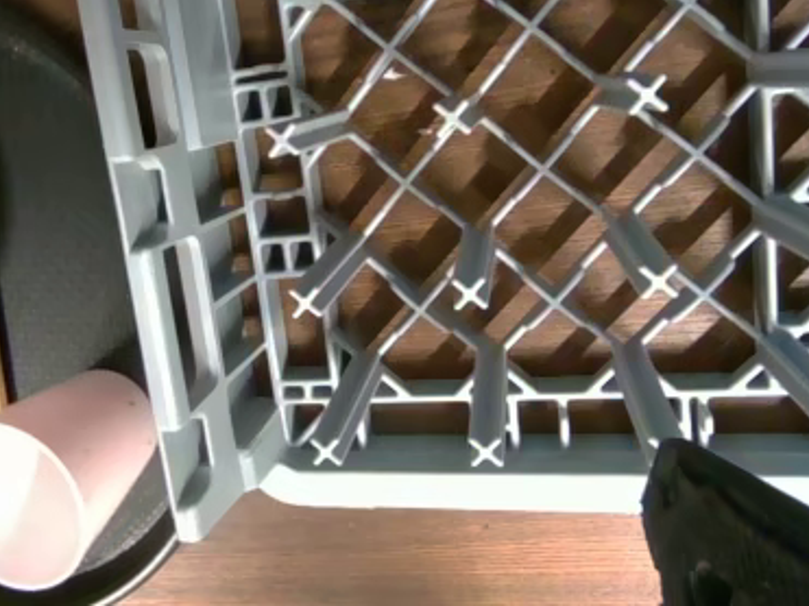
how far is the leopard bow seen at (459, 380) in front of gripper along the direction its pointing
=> No leopard bow visible
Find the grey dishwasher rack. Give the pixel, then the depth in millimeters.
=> (162, 258), 245 millimetres
